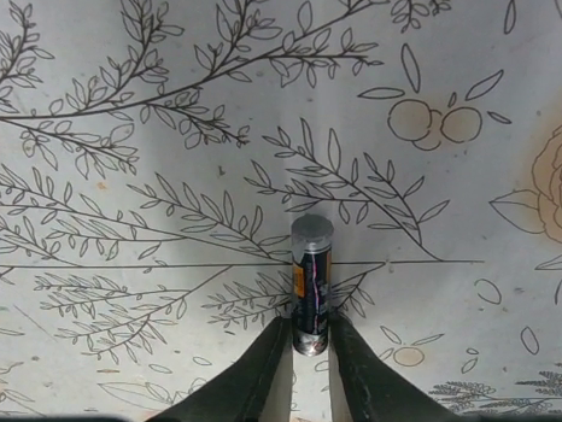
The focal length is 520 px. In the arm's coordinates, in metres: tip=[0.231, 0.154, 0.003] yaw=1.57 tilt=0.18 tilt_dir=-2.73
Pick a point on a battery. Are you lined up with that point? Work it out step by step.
Battery: pixel (312, 228)
Going straight down, the gripper lands at: (309, 329)
Offset right in the picture ≈ 0.001 m
Offset up in the picture ≈ 0.035 m
Picture right, in the arm's axes = (cos(yaw), sin(yaw)) = (cos(1.57), sin(1.57)) = (0.001, 1.000)
Picture up, in the arm's axes = (-sin(yaw), cos(yaw)) = (-1.000, 0.001)
Move = offset right × picture right + offset up × picture up = 0.001 × (0.001, 1.000) + 0.035 × (-1.000, 0.001) = (-0.035, 0.001) m
Goal = tip + move = (0.231, 0.154) + (-0.035, 0.001) = (0.196, 0.155) m
Length of the move = √((-0.035)² + 0.001²) = 0.035 m
Lined up (within 0.02 m)? 0.035 ≥ 0.02, so no
